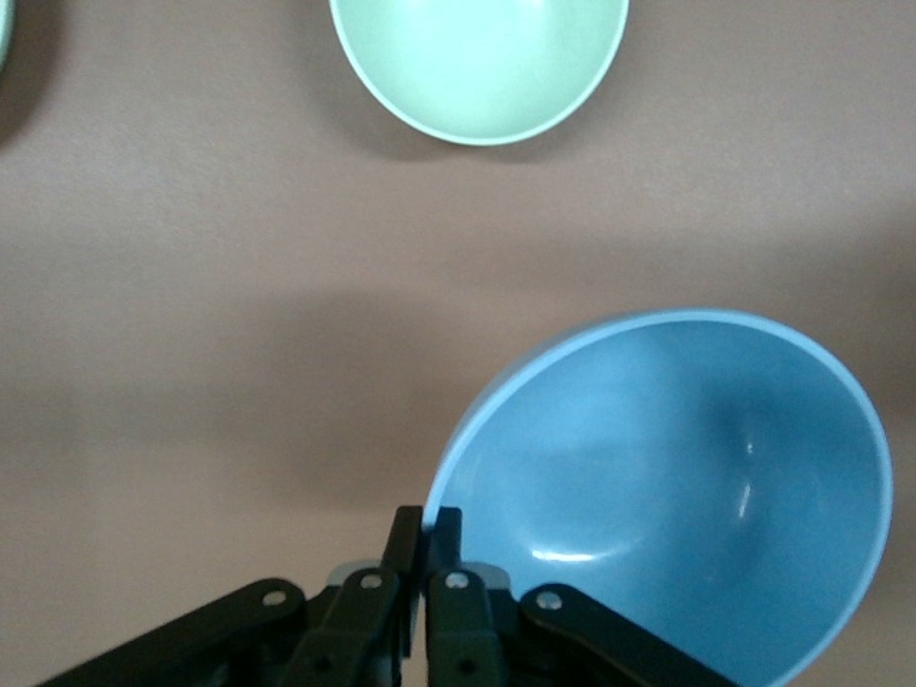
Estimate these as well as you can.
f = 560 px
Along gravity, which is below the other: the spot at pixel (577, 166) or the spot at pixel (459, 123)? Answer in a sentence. The one that's lower is the spot at pixel (577, 166).
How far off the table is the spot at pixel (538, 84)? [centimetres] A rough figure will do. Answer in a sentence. The spot at pixel (538, 84) is 2 cm above the table.
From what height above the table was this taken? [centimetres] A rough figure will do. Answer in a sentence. The camera is 33 cm above the table.
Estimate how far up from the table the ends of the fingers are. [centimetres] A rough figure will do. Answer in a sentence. To bring its tips level with the table, the hand must descend 18 cm.
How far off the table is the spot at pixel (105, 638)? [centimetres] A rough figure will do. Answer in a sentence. Relative to the table, the height of the spot at pixel (105, 638) is 0 cm.
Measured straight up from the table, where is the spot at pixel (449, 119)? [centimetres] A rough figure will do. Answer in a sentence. The spot at pixel (449, 119) is 2 cm above the table.
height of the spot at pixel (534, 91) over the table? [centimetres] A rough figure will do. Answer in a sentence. The spot at pixel (534, 91) is 2 cm above the table.
